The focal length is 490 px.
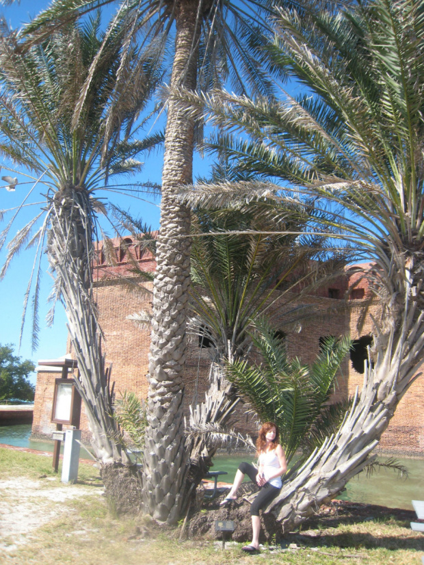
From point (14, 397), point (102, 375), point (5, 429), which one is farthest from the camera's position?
point (14, 397)

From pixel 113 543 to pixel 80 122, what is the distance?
18.0 feet

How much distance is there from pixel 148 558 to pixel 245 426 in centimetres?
1036

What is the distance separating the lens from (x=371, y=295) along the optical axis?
286 inches

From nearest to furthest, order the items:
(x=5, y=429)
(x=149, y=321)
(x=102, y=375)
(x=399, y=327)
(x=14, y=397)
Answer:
1. (x=399, y=327)
2. (x=102, y=375)
3. (x=149, y=321)
4. (x=5, y=429)
5. (x=14, y=397)

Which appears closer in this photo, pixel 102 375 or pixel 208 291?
pixel 102 375

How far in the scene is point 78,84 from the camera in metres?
6.88

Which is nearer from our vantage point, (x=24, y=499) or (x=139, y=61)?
(x=24, y=499)

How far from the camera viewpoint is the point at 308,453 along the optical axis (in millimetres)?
5918

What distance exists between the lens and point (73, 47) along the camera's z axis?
6863 millimetres

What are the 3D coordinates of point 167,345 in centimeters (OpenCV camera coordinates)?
(-51, 72, 551)

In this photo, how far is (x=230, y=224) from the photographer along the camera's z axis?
746cm

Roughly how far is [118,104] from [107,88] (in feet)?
2.96

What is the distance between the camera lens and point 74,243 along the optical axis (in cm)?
700

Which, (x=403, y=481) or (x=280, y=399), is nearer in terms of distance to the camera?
(x=280, y=399)

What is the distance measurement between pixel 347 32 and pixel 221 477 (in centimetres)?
842

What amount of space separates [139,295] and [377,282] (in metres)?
9.24

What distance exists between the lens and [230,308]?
7.74m

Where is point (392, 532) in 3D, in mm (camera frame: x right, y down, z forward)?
(1945, 2687, 5227)

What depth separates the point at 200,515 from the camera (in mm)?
4965

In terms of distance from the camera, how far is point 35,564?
3.83 m

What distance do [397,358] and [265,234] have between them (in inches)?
105

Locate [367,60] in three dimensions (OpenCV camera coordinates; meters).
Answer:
(1.99, -2.84, 6.22)
